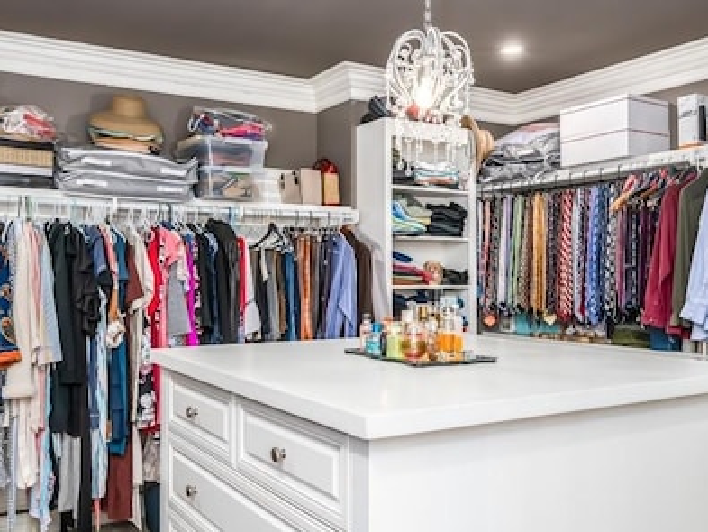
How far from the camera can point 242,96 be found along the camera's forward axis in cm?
424

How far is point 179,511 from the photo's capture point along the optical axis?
1.99 meters

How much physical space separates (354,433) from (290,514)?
0.33 metres

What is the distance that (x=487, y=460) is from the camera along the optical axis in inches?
53.2

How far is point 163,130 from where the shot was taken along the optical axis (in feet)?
13.1

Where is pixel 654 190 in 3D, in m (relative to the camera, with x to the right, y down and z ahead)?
(1.43, -0.36, 3.58)

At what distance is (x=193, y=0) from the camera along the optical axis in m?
3.13

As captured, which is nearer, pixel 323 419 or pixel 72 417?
pixel 323 419

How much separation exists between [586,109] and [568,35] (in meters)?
0.43

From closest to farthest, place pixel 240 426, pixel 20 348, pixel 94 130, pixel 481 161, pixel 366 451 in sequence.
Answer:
1. pixel 366 451
2. pixel 240 426
3. pixel 20 348
4. pixel 94 130
5. pixel 481 161

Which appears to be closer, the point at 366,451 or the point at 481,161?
the point at 366,451

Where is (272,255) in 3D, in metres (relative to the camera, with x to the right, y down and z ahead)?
(-0.42, -0.05, 3.72)

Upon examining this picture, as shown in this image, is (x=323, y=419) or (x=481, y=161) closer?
(x=323, y=419)

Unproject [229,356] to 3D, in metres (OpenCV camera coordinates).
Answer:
(-0.36, 0.26, 2.07)

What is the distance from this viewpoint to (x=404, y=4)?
3.23m

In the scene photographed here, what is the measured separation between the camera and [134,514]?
11.2 ft

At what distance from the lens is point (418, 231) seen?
4204 millimetres

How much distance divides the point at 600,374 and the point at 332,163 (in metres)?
2.87

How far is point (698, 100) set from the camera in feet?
11.8

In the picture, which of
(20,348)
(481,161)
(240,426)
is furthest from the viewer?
(481,161)

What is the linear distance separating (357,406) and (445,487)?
22cm

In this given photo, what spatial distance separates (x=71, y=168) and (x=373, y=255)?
1634 millimetres

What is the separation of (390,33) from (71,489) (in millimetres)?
2587
